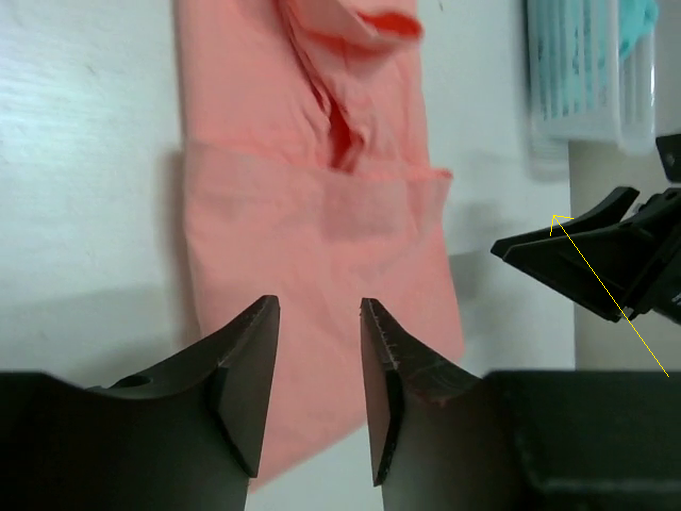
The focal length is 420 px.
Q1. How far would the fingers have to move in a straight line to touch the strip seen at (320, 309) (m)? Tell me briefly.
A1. The distance from the fingertips to the strip seen at (320, 309) is 0.124 metres.

